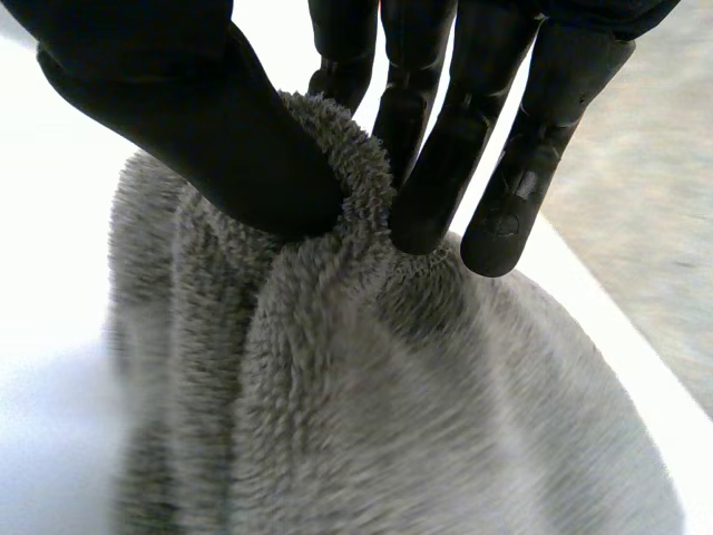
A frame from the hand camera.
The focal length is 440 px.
> please estimate depth for the point at column 640, row 365
Roughly 50.0 centimetres from the viewpoint.
> Depth comparison between the point at column 692, row 166 and the point at column 363, row 51: which is farther?
I think the point at column 692, row 166.
> How distant is the point at column 587, row 284 from the point at column 408, row 76?
Just about 57.1 centimetres.
> The point at column 363, row 51 to the point at column 640, row 365, how far?
Close to 51.9 centimetres.
